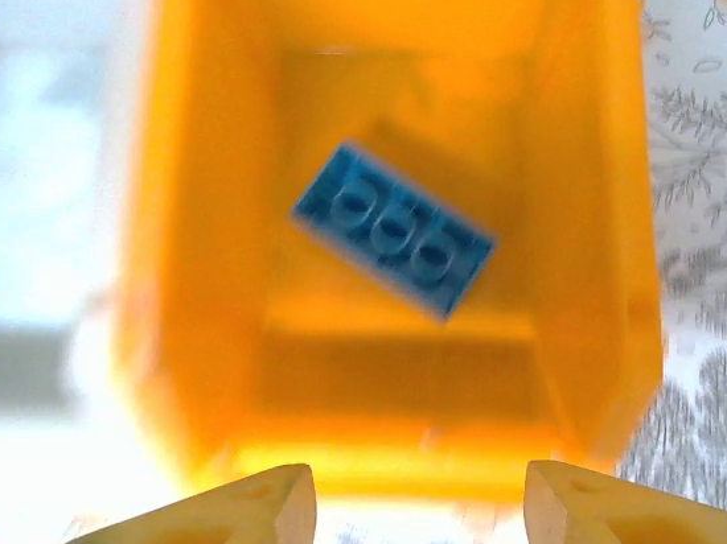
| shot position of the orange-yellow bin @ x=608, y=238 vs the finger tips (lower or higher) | higher |
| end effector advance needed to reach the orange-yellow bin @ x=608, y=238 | 5.0 cm |
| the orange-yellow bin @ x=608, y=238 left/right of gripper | right |
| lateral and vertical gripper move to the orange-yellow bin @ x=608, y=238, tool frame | 4.7 cm right, 3.0 cm up |
